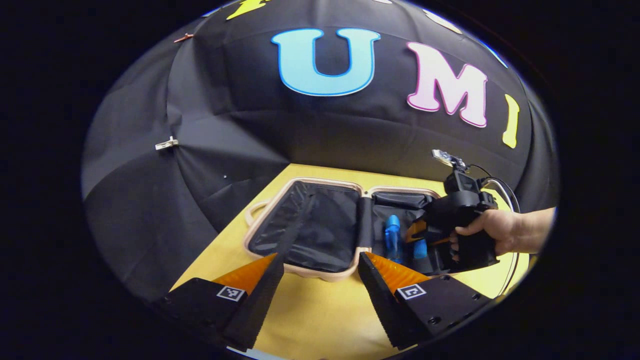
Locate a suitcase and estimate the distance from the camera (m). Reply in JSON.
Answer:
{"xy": [325, 272], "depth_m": 0.259}

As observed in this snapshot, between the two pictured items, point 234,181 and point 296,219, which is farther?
point 234,181

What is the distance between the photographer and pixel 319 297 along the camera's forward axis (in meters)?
0.238

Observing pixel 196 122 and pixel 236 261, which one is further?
pixel 196 122

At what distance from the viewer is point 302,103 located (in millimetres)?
459

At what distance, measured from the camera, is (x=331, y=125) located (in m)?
0.508

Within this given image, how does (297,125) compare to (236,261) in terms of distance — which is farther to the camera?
(297,125)

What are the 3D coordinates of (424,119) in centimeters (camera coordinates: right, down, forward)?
(32.5, -23.4, 40.7)

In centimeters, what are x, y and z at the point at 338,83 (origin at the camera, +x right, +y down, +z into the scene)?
(4.2, -32.7, 38.1)

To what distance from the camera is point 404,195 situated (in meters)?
0.447

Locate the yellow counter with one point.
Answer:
(320, 310)

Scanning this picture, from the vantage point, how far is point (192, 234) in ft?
1.581

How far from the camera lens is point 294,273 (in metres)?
0.286

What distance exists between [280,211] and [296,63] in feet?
1.600

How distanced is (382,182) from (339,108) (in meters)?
0.346

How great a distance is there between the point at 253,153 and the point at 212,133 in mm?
214

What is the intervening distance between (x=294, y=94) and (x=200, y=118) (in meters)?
0.406

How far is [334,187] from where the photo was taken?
19.45 inches

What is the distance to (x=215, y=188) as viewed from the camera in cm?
61.3
